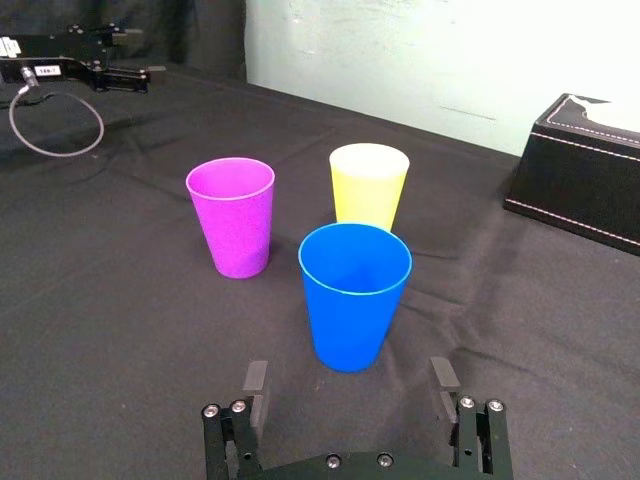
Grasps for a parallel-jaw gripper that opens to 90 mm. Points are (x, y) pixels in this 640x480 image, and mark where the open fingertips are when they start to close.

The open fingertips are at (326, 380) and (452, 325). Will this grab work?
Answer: No

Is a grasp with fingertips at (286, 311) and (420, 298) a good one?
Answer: Yes

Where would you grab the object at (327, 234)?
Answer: [[282, 282], [421, 298]]

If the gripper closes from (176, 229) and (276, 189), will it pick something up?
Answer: Yes

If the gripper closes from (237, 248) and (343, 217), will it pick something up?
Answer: No

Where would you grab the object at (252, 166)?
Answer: [[178, 217], [289, 205]]

